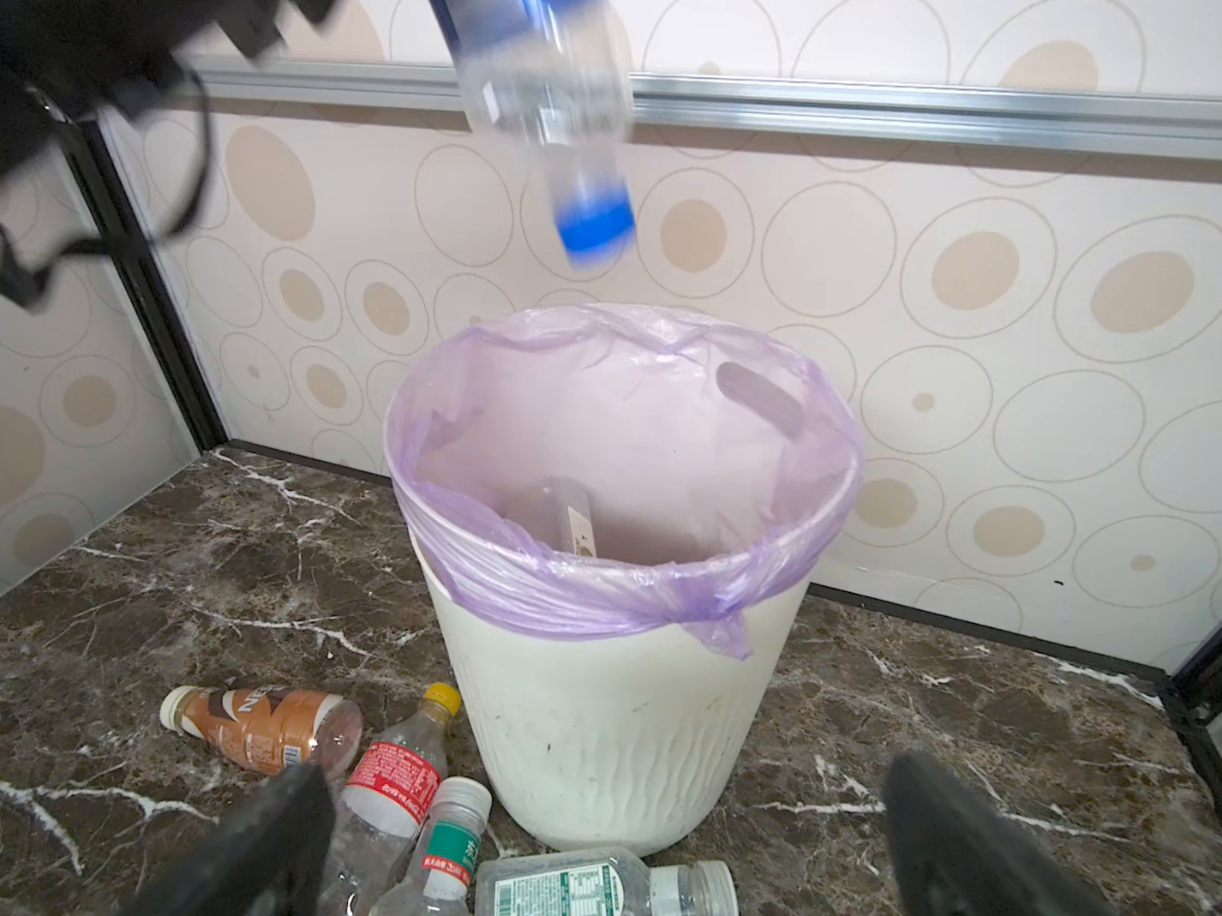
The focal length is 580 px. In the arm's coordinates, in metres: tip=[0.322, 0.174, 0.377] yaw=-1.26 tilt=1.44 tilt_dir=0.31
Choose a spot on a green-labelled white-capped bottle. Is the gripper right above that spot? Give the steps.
Green-labelled white-capped bottle: pixel (450, 848)
Where the gripper would land: below the image
Gap right in the image: about -0.095 m
Gap up in the image: about 0.127 m
Image right, in the arm's axes = (cos(yaw), sin(yaw)) = (cos(-1.26), sin(-1.26)) = (0.306, -0.952)
Image up, in the arm's axes = (-sin(yaw), cos(yaw)) = (0.952, 0.306)
Move = gap right * image right + gap up * image up = -0.095 * (0.306, -0.952) + 0.127 * (0.952, 0.306) = (0.092, 0.129) m
Goal = tip + move = (0.322, 0.174) + (0.092, 0.129) = (0.414, 0.303) m
Length of the move = sqrt(0.092^2 + 0.129^2) = 0.158 m
Lined up (within 0.02 m)? 0.158 >= 0.02, so no
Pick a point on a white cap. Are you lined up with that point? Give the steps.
White cap: pixel (719, 902)
Where the gripper would land: below the image
Gap right in the image: about 0.077 m
Gap up in the image: about 0.100 m
Image right, in the arm's axes = (cos(yaw), sin(yaw)) = (cos(-1.26), sin(-1.26)) = (0.306, -0.952)
Image up, in the arm's axes = (-sin(yaw), cos(yaw)) = (0.952, 0.306)
Move = gap right * image right + gap up * image up = 0.077 * (0.306, -0.952) + 0.100 * (0.952, 0.306) = (0.119, -0.043) m
Goal = tip + move = (0.322, 0.174) + (0.119, -0.043) = (0.441, 0.131) m
Length of the move = sqrt(0.119^2 + (-0.043)^2) = 0.127 m
Lined up (within 0.02 m)? 0.127 >= 0.02, so no
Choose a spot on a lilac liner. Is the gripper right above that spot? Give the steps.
Lilac liner: pixel (588, 575)
Where the gripper would land: below the image
Gap right in the image: about -0.004 m
Gap up in the image: about 0.111 m
Image right, in the arm's axes = (cos(yaw), sin(yaw)) = (cos(-1.26), sin(-1.26)) = (0.306, -0.952)
Image up, in the arm's axes = (-sin(yaw), cos(yaw)) = (0.952, 0.306)
Move = gap right * image right + gap up * image up = -0.004 * (0.306, -0.952) + 0.111 * (0.952, 0.306) = (0.104, 0.038) m
Goal = tip + move = (0.322, 0.174) + (0.104, 0.038) = (0.426, 0.212) m
Length of the move = sqrt(0.104^2 + 0.038^2) = 0.111 m
Lined up (within 0.02 m)? 0.111 >= 0.02, so no
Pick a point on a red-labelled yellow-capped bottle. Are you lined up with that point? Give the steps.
Red-labelled yellow-capped bottle: pixel (399, 769)
Where the gripper would land: below the image
Gap right in the image: about -0.138 m
Gap up in the image: about 0.170 m
Image right, in the arm's axes = (cos(yaw), sin(yaw)) = (cos(-1.26), sin(-1.26)) = (0.306, -0.952)
Image up, in the arm's axes = (-sin(yaw), cos(yaw)) = (0.952, 0.306)
Move = gap right * image right + gap up * image up = -0.138 * (0.306, -0.952) + 0.170 * (0.952, 0.306) = (0.120, 0.183) m
Goal = tip + move = (0.322, 0.174) + (0.120, 0.183) = (0.442, 0.357) m
Length of the move = sqrt(0.120^2 + 0.183^2) = 0.219 m
Lined up (within 0.02 m)? 0.219 >= 0.02, so no
